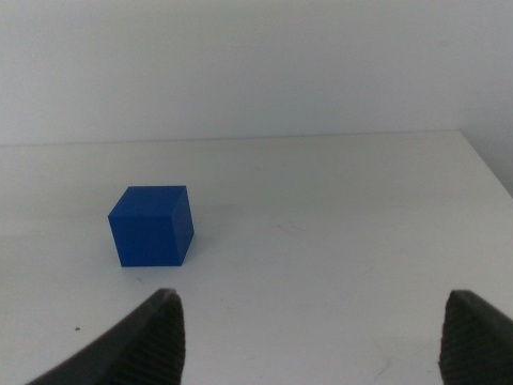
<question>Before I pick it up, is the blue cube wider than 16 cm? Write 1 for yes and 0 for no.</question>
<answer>0</answer>
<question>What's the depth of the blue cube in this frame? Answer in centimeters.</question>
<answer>38.7</answer>
